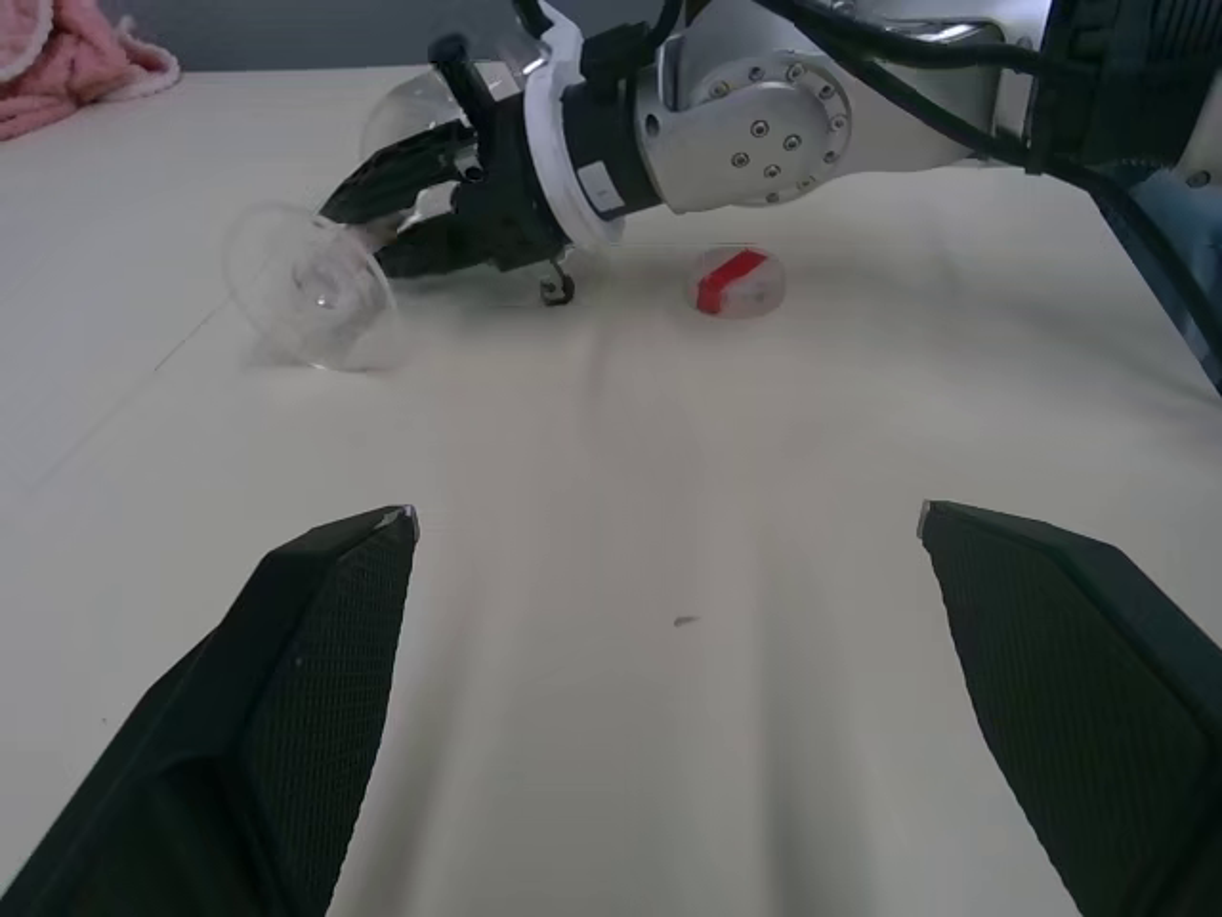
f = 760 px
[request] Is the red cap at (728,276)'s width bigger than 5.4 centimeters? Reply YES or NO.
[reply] NO
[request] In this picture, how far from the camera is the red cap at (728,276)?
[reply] approximately 29.5 centimeters
